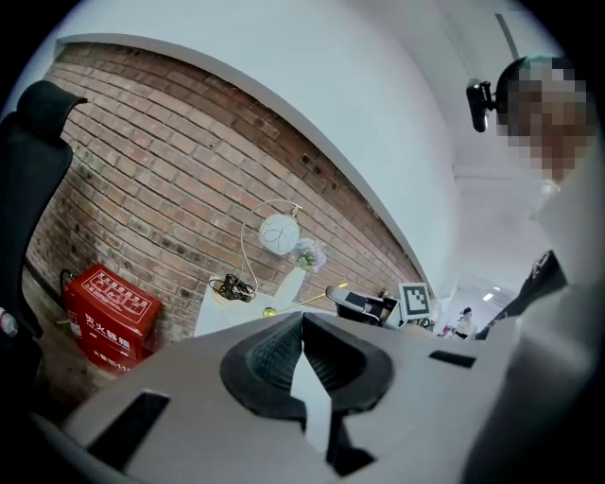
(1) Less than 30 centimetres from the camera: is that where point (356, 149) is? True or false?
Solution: false
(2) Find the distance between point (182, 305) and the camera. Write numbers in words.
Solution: fifty centimetres
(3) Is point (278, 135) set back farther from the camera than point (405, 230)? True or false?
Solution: false
